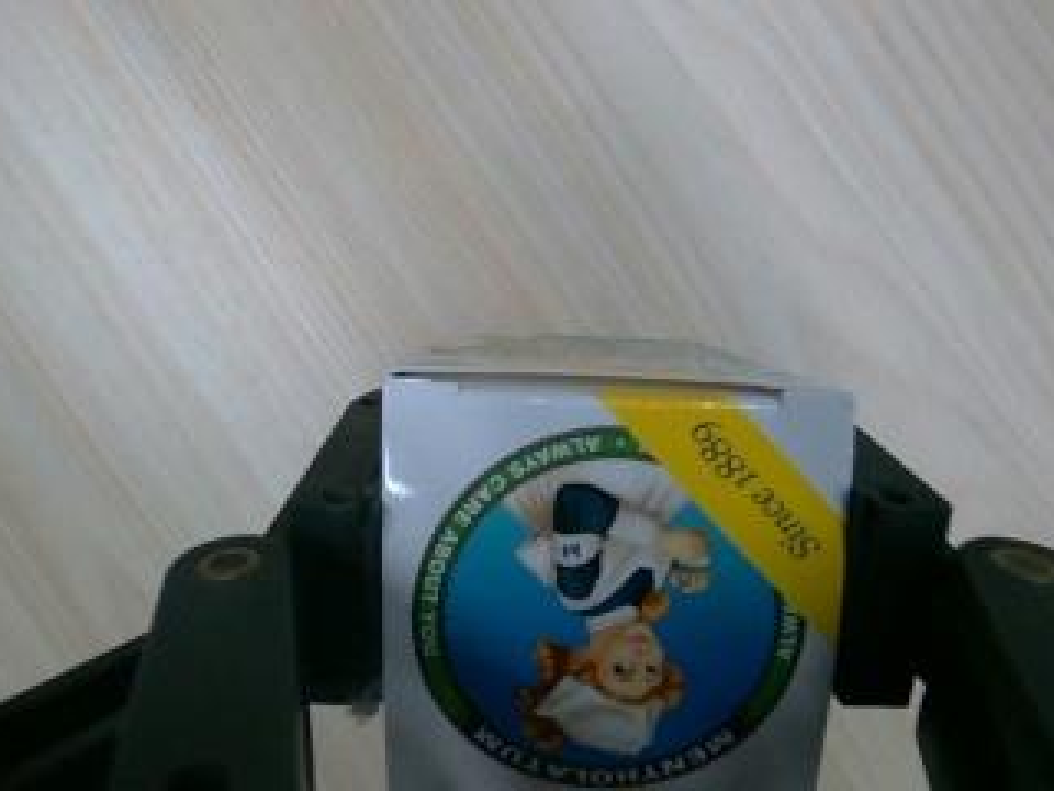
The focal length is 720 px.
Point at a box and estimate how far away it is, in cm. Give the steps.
Position in the image: (617, 472)
Edges: (383, 563), (841, 563)
Apparent span = 841 - 383 = 458 px
Physical span ~ 4.7 cm
Depth = focal length * physical span / apparent span = 720 * 4.7 / 458 = 7.4 cm
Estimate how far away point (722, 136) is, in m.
0.178
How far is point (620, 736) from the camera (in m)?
0.074
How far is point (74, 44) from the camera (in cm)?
16.8
